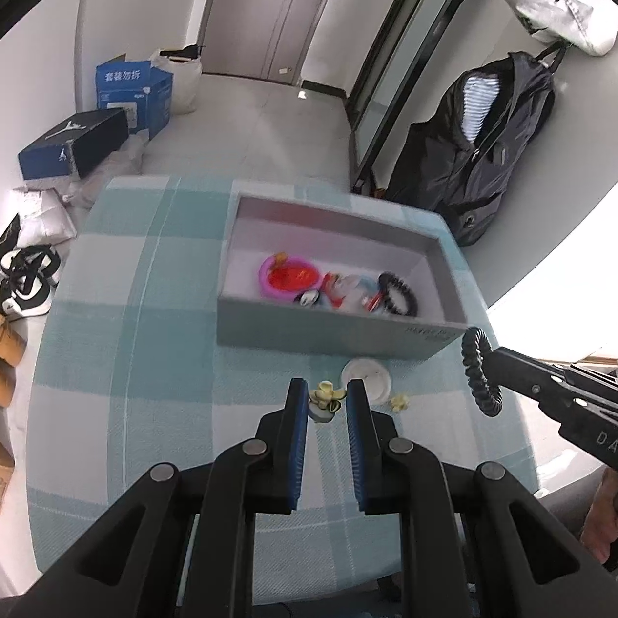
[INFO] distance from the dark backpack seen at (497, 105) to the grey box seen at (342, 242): 40.6 cm
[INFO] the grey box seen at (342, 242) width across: 11.5 cm
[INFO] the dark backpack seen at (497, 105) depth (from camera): 34.9 cm
